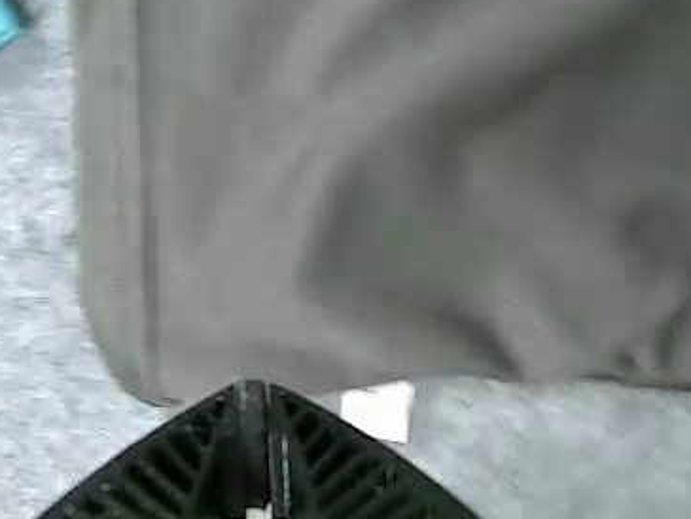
spatial distance the small white tag at x=375, y=411 to the surface at x=532, y=455 (millimetres) = 42
farther object (the small white tag at x=375, y=411 | the surface at x=300, y=434) = small white tag at x=375, y=411
the surface at x=2, y=194 distance from viewpoint (millimetres) = 212
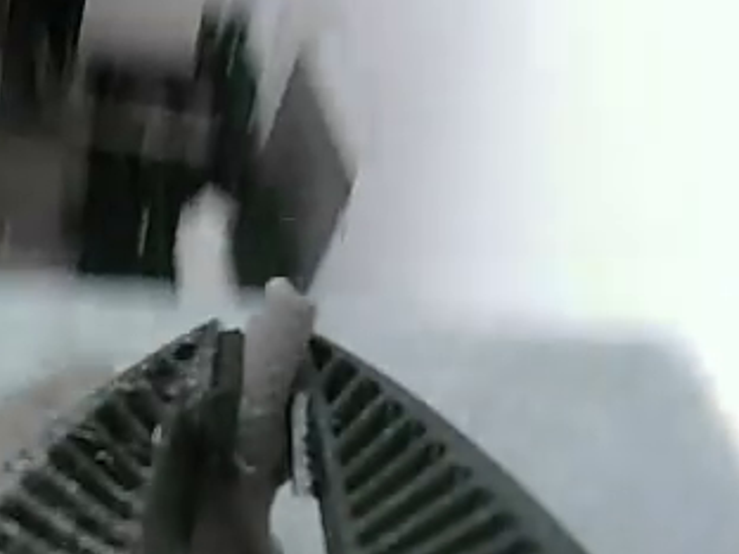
spatial distance the surface at x=53, y=335 to the surface at x=453, y=370 (millimetres) = 231
farther object (the surface at x=53, y=335 | the surface at x=65, y=178) = surface at x=65, y=178
the surface at x=24, y=36 distance from viewpoint (millimetres) = 1652
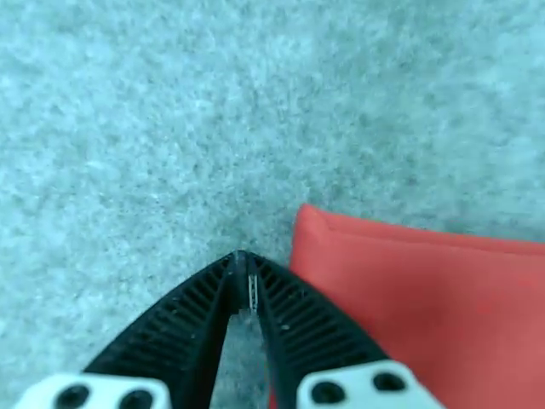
spatial distance the surface at x=227, y=79 to the surface at x=311, y=18 (millimetres) = 32
the red shirt at x=426, y=290 distance from viewpoint (millimetres) = 123
